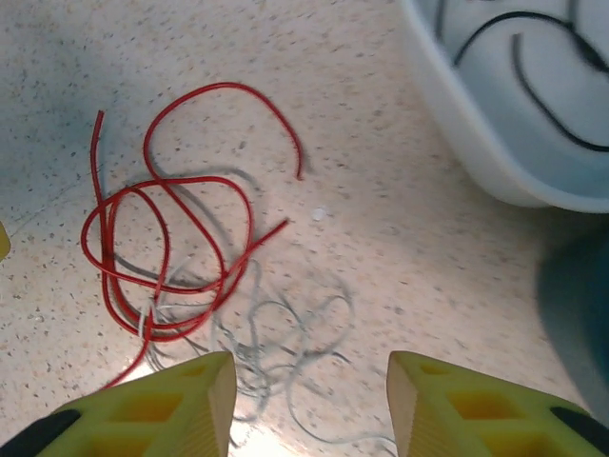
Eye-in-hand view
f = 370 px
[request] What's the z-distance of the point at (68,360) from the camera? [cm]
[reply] Around 22.6cm
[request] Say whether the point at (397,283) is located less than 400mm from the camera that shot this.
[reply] Yes
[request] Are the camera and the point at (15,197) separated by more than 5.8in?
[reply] Yes
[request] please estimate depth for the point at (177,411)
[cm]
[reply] Around 6.4cm
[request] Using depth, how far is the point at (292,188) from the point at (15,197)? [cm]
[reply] Around 18.0cm
